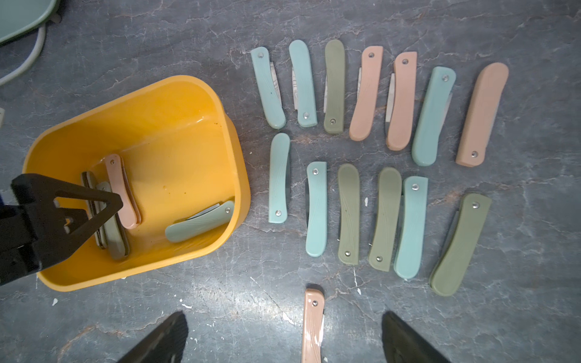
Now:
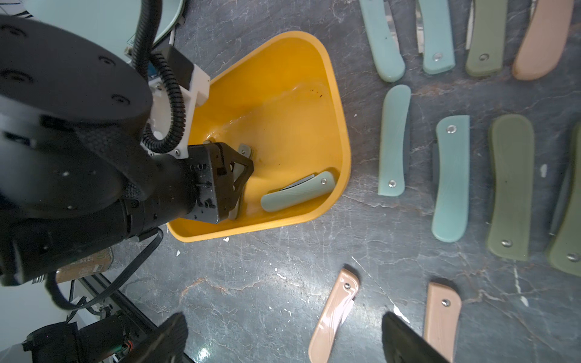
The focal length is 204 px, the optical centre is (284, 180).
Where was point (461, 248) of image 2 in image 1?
[325, 259]
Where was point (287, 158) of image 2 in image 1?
[190, 189]
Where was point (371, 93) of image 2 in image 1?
[262, 136]
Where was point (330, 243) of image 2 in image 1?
[232, 267]
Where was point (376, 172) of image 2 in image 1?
[267, 203]
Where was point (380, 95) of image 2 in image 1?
[269, 138]
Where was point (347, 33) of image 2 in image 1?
[242, 79]
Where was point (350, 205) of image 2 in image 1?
[248, 231]
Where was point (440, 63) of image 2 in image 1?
[308, 121]
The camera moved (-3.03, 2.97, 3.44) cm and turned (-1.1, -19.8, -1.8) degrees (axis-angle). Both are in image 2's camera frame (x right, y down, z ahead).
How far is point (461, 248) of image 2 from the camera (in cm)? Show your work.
In image 1: (325, 259)
Lens distortion: small
Corrected for the turn = (325, 259) rotated by (1.1, 19.8, 1.8) degrees = (404, 268)
Parallax in x = 404 - 461 = -57 px
Pixels from centre = 404 - 284 = 120 px
Depth = (focal length · move right - pixels from centre · move ahead) / parallax = (204 · (-3.03) - 120 · 3.44) / (-57) = (-618.12 - 412.8) / (-57) = -1030.92 / (-57) = 18.1 cm
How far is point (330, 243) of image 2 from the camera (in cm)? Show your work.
In image 1: (232, 267)
Lens distortion: small, but non-square pixels can throw off triangulation
Estimated depth ≈ 23.4 cm
